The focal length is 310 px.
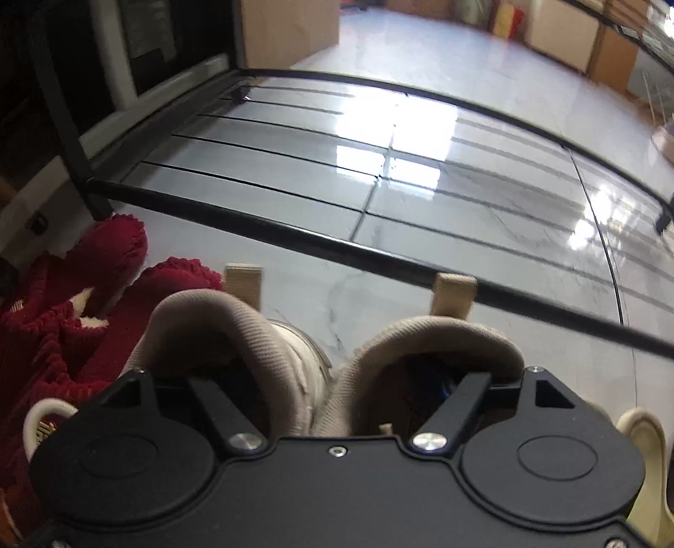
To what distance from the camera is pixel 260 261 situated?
0.275 metres

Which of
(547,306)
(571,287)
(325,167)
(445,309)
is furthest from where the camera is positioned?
(325,167)

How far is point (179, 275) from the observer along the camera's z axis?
9.25 inches

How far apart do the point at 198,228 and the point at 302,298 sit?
0.474 ft

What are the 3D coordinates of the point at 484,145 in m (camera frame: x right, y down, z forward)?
(0.231, -0.210, 0.427)

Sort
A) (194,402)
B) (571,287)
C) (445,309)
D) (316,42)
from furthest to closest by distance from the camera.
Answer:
(316,42) → (571,287) → (445,309) → (194,402)

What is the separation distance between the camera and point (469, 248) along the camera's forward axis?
28.9 cm

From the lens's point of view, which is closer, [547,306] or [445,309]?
[445,309]

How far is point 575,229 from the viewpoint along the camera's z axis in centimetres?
31.5

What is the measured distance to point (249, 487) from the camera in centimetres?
4.4

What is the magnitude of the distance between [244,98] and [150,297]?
0.392 metres

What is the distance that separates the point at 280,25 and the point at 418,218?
0.509 meters

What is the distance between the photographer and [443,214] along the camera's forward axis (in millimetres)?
318

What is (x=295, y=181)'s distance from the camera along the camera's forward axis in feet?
1.145

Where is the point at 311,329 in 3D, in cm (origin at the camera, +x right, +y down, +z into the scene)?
(-2.0, 3.9, 23.5)

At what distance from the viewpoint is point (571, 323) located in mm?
180

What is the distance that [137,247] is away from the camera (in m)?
0.261

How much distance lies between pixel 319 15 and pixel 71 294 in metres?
0.784

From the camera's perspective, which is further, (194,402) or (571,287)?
(571,287)

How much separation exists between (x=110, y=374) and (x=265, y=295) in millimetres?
142

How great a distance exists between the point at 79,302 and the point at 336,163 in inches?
12.67

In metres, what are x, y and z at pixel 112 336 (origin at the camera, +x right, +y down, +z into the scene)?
(-0.174, 0.045, 0.194)

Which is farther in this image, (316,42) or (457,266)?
(316,42)
